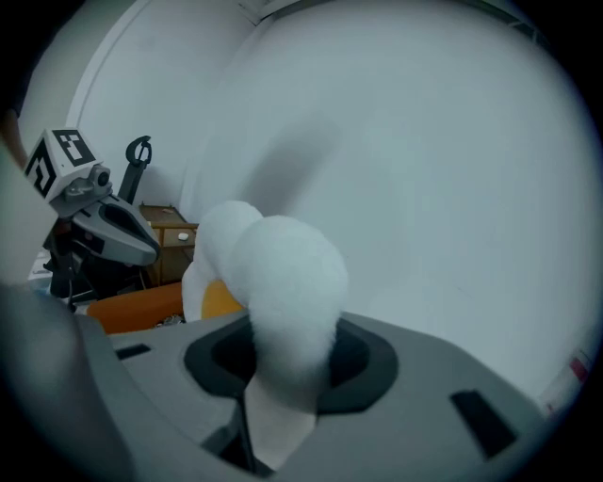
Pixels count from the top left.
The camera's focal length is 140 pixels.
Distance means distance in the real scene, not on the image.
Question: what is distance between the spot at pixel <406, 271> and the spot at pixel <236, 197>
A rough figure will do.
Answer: About 74 cm.

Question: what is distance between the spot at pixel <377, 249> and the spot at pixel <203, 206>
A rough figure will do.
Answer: About 99 cm.

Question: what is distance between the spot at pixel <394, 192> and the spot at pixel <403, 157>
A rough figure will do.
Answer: About 11 cm.

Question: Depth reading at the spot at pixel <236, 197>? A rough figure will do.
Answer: About 67 cm.

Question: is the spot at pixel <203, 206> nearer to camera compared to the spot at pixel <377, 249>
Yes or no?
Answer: No.

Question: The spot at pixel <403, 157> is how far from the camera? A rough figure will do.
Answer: About 31 cm.

